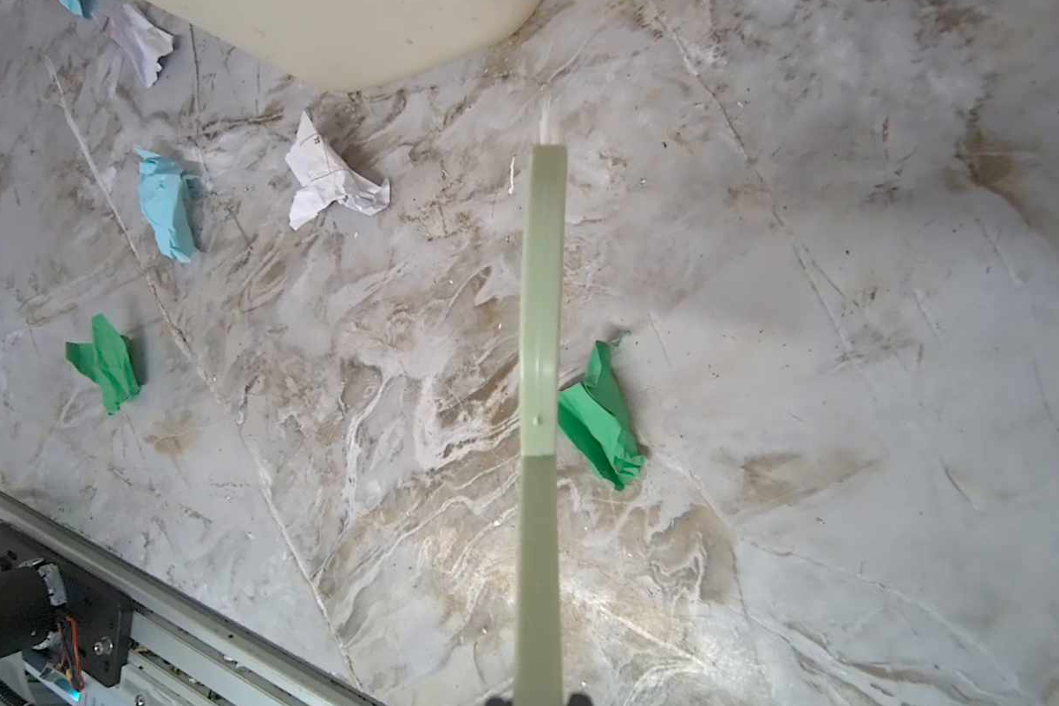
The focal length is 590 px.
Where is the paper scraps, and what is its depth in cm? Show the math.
Pixel: (339, 175)
Opposite edges: (289, 220), (344, 160)
Size in pixels = sqrt((344 - 289)^2 + (220 - 160)^2) = 81 px
Actual size ≈ 4.9 cm
Depth = focal length * actual size / size in pixels = 590 * 4.9 / 81 = 35.7 cm
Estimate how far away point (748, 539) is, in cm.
27.5
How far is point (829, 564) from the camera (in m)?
0.262
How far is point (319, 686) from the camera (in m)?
0.392
